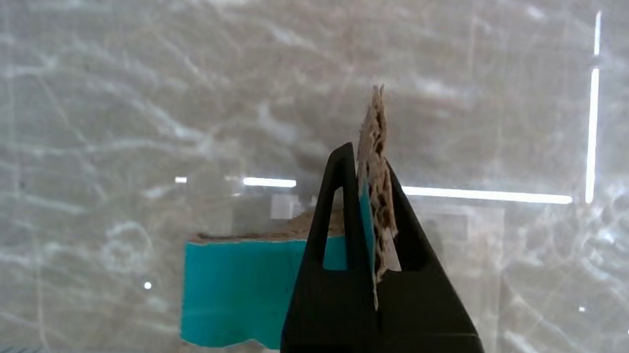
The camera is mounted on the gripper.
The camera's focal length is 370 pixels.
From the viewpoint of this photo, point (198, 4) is 0.143 m away.
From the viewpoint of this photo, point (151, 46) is 0.143 m away.
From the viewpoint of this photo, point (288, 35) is 0.143 m away.
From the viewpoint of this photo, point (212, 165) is 0.142 m away.
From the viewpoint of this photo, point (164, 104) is 0.142 m away.
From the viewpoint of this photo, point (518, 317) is 0.140 m away.
